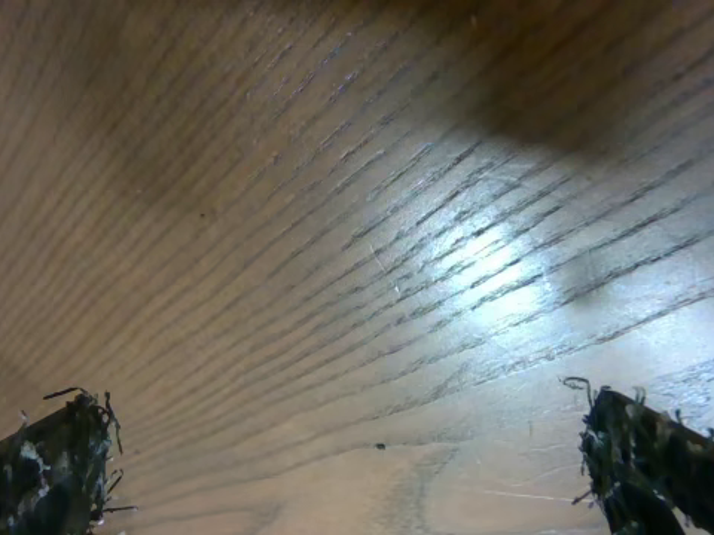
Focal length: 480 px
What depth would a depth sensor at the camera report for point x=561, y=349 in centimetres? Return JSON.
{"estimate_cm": 12.1}
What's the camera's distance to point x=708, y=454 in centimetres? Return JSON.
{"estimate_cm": 7.0}
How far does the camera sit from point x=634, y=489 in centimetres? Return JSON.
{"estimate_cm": 8.0}
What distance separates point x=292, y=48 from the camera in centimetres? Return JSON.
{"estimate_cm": 9.6}
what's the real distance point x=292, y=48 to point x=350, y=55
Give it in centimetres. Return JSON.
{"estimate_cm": 1.2}
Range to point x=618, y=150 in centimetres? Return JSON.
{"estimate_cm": 9.3}
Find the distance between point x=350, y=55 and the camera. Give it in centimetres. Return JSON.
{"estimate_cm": 9.4}
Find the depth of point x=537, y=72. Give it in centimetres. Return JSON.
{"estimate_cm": 8.9}
